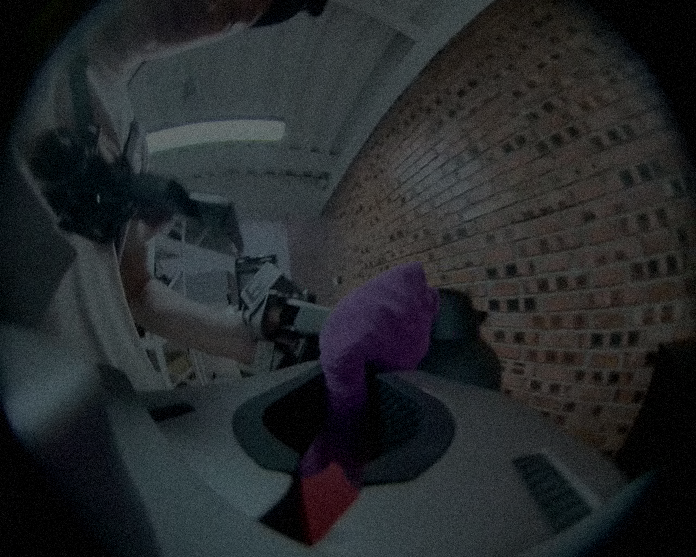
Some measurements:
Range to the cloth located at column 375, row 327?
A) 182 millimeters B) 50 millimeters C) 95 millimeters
C)
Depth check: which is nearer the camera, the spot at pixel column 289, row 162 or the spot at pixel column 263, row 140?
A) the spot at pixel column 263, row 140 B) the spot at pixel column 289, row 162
A)
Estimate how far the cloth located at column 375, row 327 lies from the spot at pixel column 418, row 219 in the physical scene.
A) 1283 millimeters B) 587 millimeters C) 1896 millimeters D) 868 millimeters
D)
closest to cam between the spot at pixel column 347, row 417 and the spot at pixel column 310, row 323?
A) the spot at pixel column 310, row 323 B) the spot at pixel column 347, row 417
B)
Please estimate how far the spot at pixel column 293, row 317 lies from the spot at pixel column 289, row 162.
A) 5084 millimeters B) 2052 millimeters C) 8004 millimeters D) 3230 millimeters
B)
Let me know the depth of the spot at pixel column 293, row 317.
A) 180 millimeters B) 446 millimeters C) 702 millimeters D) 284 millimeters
A)
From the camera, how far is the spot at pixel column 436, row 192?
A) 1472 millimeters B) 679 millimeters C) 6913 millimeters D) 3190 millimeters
B)
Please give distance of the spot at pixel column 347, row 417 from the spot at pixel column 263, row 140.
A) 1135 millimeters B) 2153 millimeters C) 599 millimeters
B)
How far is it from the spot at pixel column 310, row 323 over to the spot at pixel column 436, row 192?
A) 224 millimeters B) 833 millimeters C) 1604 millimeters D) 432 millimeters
B)
